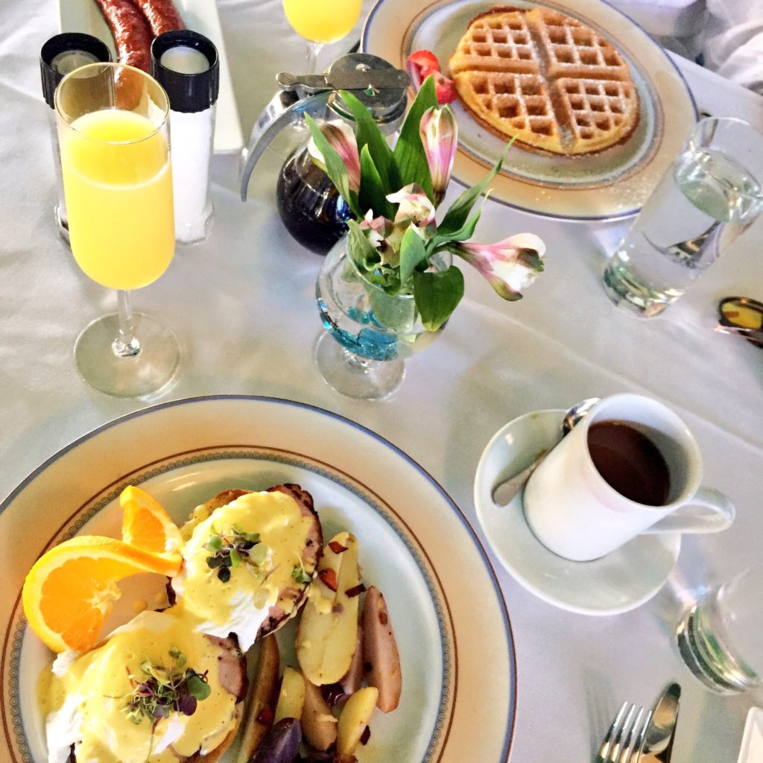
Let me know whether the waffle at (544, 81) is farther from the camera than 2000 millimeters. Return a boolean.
false
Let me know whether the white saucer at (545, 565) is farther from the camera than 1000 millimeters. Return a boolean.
false
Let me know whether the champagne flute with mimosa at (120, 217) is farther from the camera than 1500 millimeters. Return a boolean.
false
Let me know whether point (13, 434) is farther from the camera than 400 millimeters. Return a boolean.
true
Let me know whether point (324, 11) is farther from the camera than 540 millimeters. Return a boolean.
true
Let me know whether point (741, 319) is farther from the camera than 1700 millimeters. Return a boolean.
false
